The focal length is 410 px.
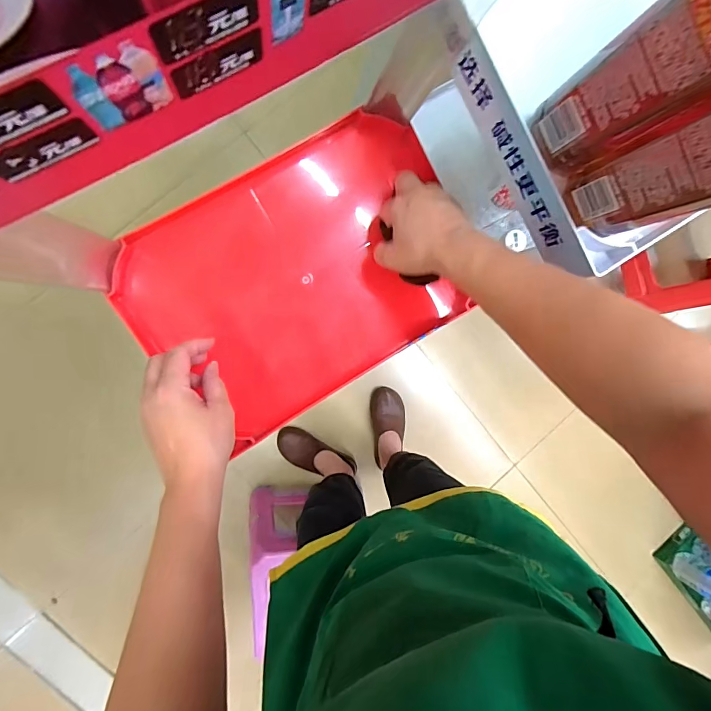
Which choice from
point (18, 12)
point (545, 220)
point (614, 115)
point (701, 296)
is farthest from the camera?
point (701, 296)

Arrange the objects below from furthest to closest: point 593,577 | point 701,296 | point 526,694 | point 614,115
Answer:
point 701,296 → point 593,577 → point 614,115 → point 526,694

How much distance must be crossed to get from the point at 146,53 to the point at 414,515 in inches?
20.76

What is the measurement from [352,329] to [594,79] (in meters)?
0.288

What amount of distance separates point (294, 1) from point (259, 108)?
1.020 m

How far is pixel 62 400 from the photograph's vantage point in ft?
4.020

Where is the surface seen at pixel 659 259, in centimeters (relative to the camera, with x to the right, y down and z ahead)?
(97.9, -30.9, 133.6)

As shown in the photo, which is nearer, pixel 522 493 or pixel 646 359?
pixel 646 359

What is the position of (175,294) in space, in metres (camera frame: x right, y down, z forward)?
(-0.186, -0.063, 0.429)

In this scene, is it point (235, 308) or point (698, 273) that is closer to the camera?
point (235, 308)

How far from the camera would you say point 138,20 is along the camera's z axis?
14.4 cm

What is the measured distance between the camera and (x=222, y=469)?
1.062 feet

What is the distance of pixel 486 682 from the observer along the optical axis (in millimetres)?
158

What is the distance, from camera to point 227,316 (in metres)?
0.444

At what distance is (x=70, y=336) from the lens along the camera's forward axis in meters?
1.210

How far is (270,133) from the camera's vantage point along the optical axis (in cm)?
109.6

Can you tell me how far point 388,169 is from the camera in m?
0.437

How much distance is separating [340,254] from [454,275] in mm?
152

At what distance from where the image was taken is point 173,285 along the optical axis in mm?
427

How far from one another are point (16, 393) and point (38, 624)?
0.636 m

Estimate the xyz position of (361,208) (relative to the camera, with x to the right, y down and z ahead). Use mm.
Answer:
(6, -155, 439)

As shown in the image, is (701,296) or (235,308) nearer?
(235,308)

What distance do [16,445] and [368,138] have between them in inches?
51.29
